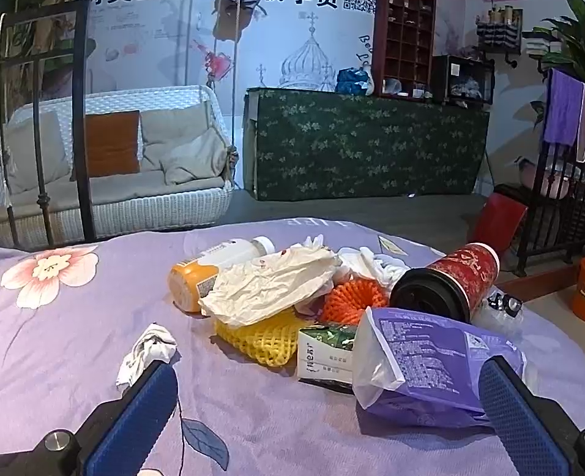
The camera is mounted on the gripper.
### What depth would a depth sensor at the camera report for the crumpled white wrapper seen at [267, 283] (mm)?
346 mm

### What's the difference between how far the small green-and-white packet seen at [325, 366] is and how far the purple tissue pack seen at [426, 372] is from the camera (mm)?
75 mm

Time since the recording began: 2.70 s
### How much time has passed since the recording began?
2.70 s have passed since the recording began.

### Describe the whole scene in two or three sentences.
A table with a purple flowered cloth holds a pile of mixed items, including crumpled paper, a bottle, a purple packet and a red container with a black end, with two dark gripper fingers in the foreground. Behind it are a white wicker sofa with cushions and a counter covered in dark green patterned cloth. The back wall has a mural with a domed building and some writing.

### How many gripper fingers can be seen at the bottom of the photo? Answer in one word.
Two

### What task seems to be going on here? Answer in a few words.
Clearing up or sorting tabletop clutter

